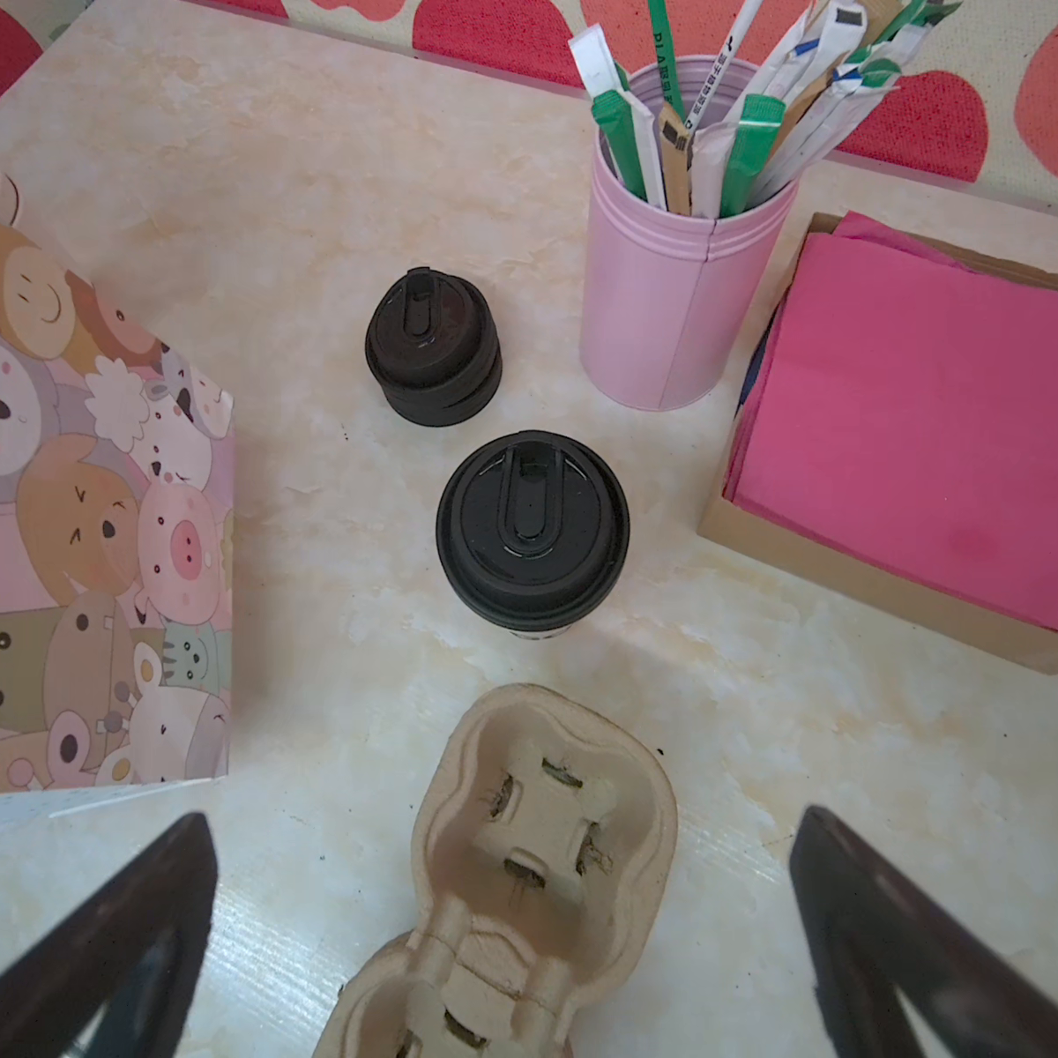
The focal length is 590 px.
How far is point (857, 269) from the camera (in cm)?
37.5
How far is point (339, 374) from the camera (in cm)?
44.4
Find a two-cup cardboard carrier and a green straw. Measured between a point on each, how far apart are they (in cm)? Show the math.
Two-cup cardboard carrier: pixel (550, 815), depth ~ 29.7 cm
Green straw: pixel (663, 54), depth ~ 29.8 cm
Offset in the image plane ~ 36.2 cm
Depth offset = 29.8 - 29.7 = 0.1 cm
Distance = sqrt(offset in the image plane**2 + depth offset**2) = sqrt(36.2**2 + 0.1**2) = 36.2 cm
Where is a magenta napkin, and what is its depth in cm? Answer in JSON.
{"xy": [957, 438], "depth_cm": 33.9}
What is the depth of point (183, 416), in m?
0.322
